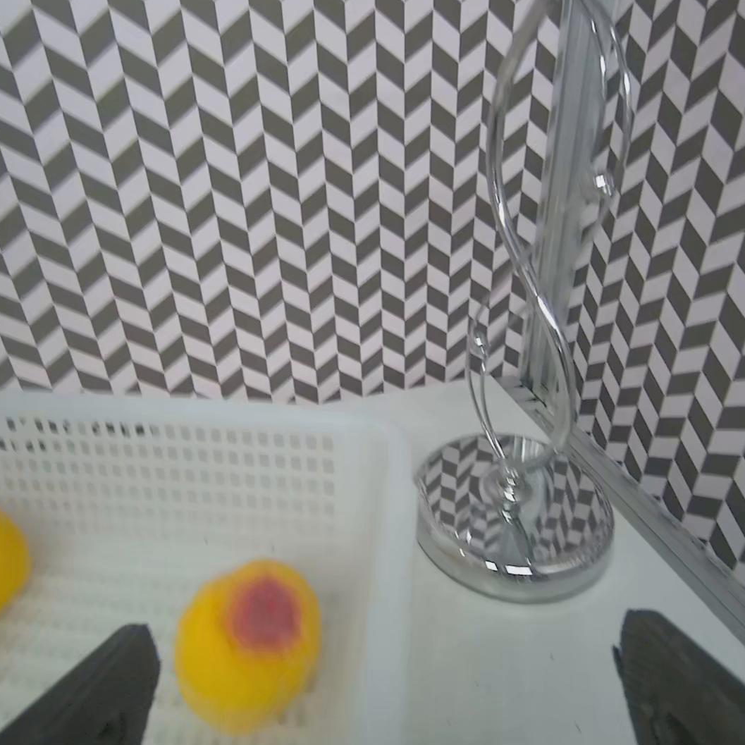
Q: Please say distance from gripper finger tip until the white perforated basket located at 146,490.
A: 26.2cm, roughly.
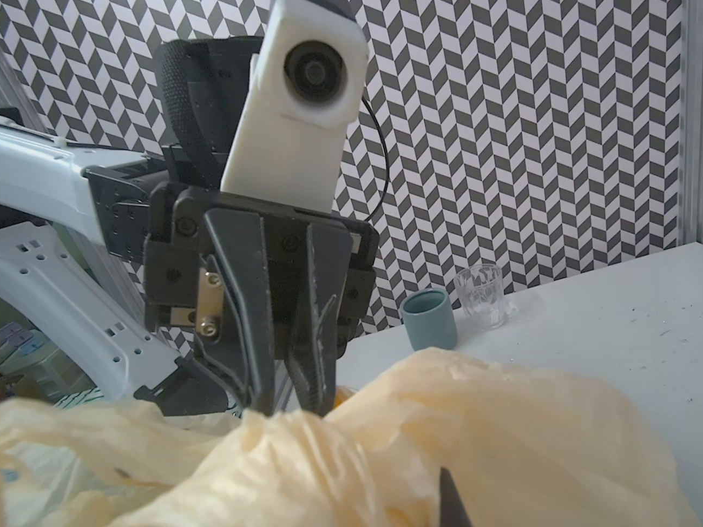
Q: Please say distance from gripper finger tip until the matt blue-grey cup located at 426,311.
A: 44.4cm, roughly.
